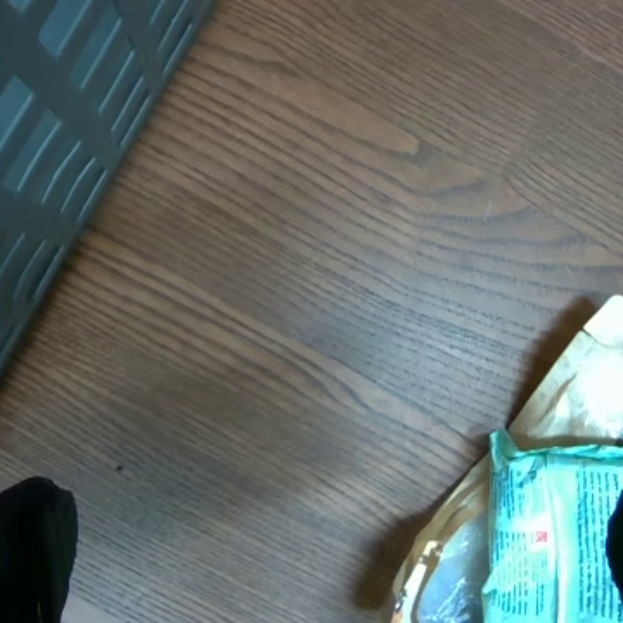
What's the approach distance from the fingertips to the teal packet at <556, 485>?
That'd be 12.0 cm.
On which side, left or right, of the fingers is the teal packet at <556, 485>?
Right, I think.
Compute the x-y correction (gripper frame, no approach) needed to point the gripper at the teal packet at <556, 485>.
You'd move 9.8 cm to the right and 10.7 cm down.
